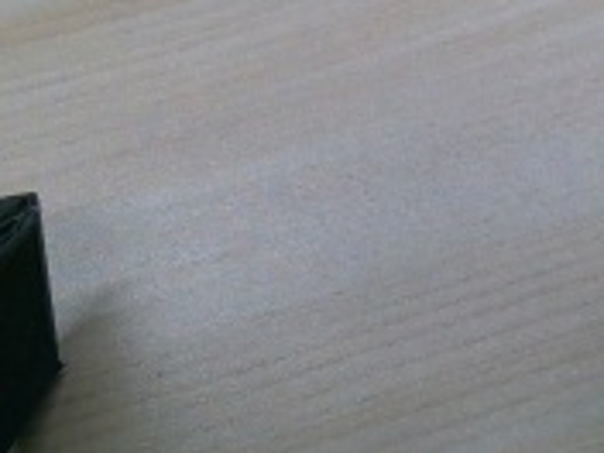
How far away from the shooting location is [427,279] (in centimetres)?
10.4

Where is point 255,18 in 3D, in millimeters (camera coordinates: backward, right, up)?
(-123, -8, 34)

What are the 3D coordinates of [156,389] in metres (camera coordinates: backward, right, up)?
(-0.101, -0.019, -0.021)

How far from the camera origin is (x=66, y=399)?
101 millimetres

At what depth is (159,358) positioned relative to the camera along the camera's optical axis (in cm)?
10.2

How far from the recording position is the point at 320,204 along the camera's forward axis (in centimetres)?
10.9

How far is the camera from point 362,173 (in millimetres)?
111

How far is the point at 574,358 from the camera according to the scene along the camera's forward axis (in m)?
0.098

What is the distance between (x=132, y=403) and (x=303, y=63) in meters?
0.057

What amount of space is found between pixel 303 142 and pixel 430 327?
34 mm

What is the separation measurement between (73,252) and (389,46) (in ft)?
0.190

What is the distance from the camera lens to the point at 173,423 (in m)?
0.099

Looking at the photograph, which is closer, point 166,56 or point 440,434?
point 440,434

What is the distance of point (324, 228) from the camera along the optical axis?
10.8 centimetres

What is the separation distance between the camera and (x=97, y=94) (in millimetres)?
119

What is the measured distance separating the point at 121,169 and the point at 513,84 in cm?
6.2

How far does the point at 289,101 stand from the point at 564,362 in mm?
56

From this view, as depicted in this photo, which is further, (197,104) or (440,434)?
(197,104)

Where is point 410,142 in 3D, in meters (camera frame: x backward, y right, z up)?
(-0.112, 0.016, 0.013)

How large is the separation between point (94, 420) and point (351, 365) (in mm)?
34
